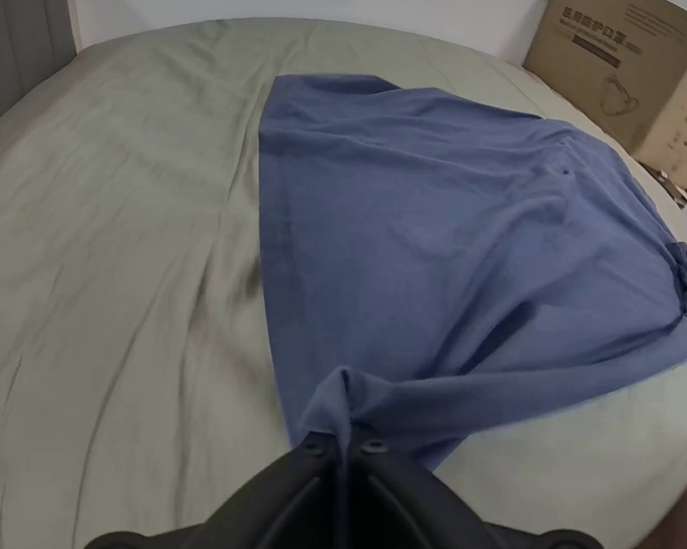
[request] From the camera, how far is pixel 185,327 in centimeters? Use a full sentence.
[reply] As far as I can tell, pixel 185,327 is 15.3 cm from the camera.
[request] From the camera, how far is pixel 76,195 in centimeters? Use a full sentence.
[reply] As far as I can tell, pixel 76,195 is 20.1 cm from the camera.
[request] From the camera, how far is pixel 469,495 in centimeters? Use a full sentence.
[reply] As far as I can tell, pixel 469,495 is 12.3 cm from the camera.
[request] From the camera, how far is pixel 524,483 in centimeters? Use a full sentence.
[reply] As far as I can tell, pixel 524,483 is 12.8 cm from the camera.
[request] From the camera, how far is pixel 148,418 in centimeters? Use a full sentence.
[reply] As far as I can tell, pixel 148,418 is 12.2 cm from the camera.
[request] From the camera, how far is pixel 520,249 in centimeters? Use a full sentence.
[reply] As far as I can tell, pixel 520,249 is 21.4 cm from the camera.
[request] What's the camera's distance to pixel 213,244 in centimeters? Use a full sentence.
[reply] As far as I can tell, pixel 213,244 is 18.8 cm from the camera.
